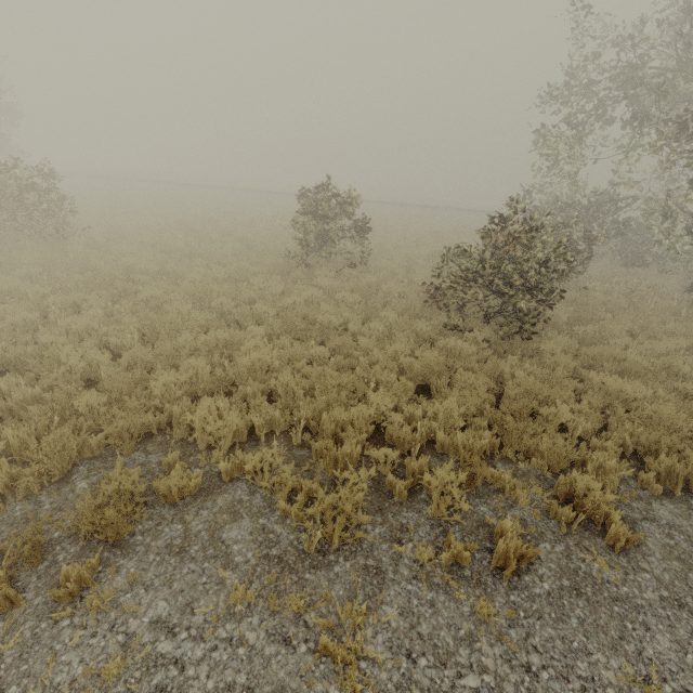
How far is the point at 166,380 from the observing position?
553 centimetres

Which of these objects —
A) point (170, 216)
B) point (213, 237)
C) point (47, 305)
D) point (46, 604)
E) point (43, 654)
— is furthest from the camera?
point (170, 216)

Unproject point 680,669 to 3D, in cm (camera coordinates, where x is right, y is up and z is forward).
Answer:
(285, -276, 296)

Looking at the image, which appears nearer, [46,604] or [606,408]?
[46,604]

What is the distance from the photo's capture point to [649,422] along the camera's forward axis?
5816 mm

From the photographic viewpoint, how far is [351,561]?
3549 mm

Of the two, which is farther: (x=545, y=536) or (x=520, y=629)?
(x=545, y=536)

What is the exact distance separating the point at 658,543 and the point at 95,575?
6020 millimetres

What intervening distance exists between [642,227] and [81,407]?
906 inches

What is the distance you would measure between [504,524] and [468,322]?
6.02 meters

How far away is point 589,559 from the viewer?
3.78 meters

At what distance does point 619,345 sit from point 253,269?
423 inches

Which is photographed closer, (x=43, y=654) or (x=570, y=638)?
(x=43, y=654)

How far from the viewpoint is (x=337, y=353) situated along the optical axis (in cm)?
739

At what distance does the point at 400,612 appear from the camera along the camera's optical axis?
3.17 m

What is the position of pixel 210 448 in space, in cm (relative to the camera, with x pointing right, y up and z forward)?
(-192, -144, 489)

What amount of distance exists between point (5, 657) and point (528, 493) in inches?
211

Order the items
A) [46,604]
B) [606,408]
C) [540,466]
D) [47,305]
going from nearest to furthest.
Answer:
1. [46,604]
2. [540,466]
3. [606,408]
4. [47,305]

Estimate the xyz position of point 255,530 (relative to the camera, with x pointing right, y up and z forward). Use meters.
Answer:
(-0.99, -1.99, 3.77)

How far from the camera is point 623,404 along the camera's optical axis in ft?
21.3

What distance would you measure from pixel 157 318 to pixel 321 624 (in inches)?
256

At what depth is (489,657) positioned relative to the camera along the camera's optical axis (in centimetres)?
292

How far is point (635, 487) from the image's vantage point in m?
4.78
